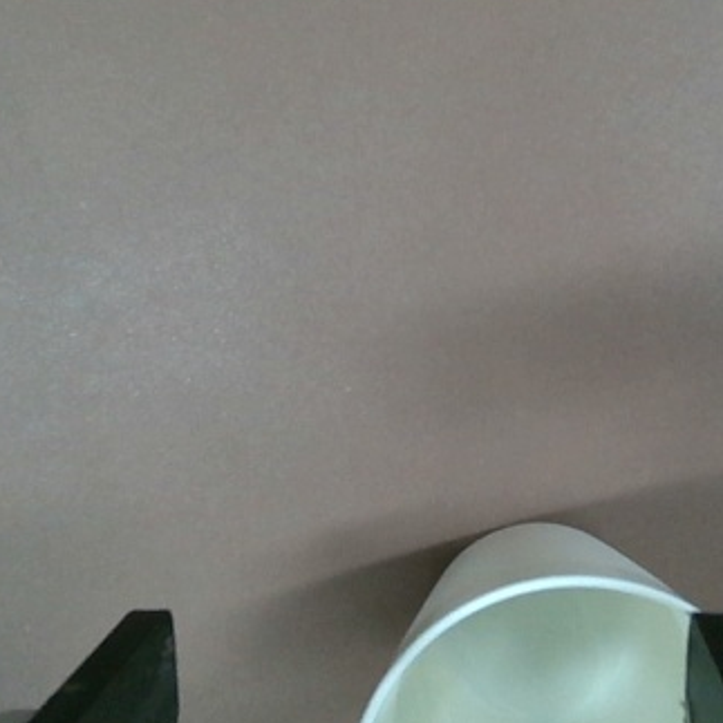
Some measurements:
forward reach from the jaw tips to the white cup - 56 mm
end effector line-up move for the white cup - 21 mm to the right, 43 mm down
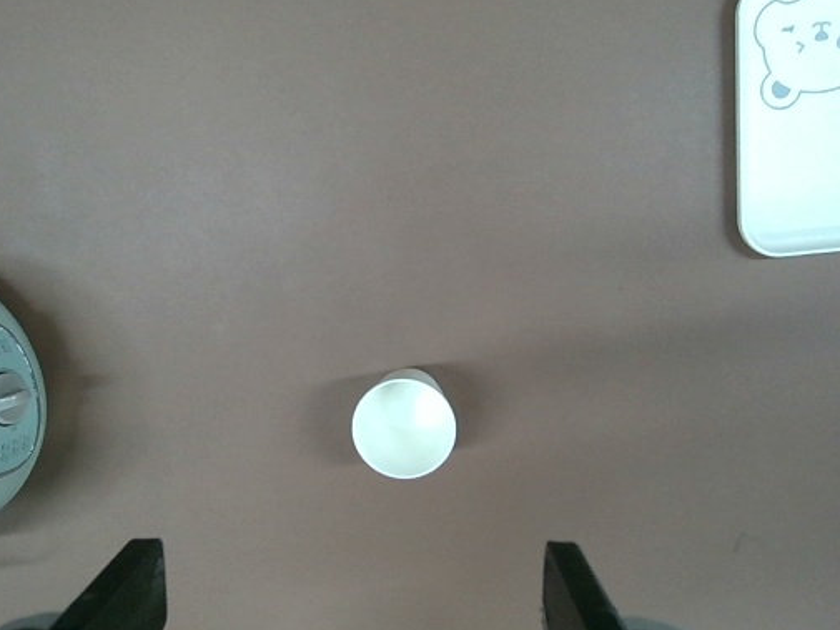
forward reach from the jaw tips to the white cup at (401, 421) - 343 mm
